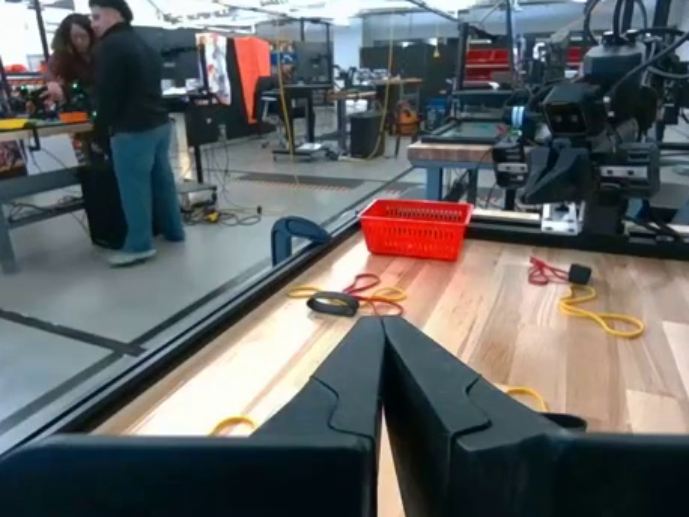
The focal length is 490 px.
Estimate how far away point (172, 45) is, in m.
3.81
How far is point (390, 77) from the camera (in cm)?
504.3
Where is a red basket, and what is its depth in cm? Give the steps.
Location: (412, 227)
Opposite edges: (364, 225), (464, 232)
Apparent span = sqrt((464 - 364)**2 + (232 - 225)**2) = 100 px
True span ~ 13.6 cm
Depth = focal length * true span / apparent span = 490 * 13.6 / 100 = 66.6 cm
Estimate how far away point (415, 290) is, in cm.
57.8
